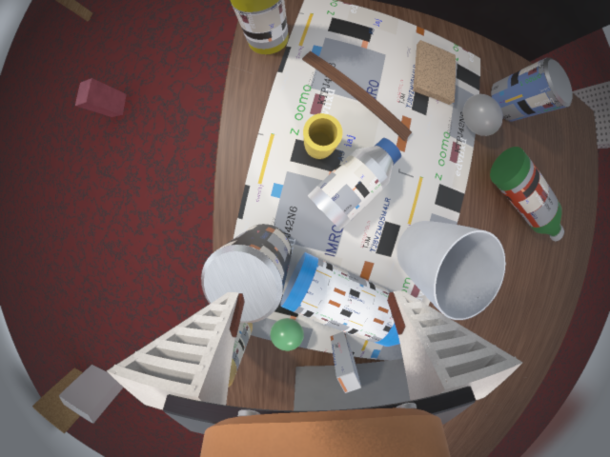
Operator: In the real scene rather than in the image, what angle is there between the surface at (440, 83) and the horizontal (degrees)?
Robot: 0°.
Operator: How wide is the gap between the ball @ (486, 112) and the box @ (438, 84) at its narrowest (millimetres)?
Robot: 14 mm.
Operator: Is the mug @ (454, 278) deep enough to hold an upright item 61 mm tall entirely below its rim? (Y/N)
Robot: Y.
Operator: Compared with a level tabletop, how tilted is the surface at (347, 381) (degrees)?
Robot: 0°.
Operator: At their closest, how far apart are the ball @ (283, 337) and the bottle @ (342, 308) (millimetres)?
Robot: 24 mm.
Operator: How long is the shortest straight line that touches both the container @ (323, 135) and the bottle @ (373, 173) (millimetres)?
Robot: 15 mm.
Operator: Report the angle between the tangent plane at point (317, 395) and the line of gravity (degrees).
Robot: 0°.
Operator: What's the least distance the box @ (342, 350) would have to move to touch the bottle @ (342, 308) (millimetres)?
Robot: 19 mm.
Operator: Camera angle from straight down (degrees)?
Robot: 9°.
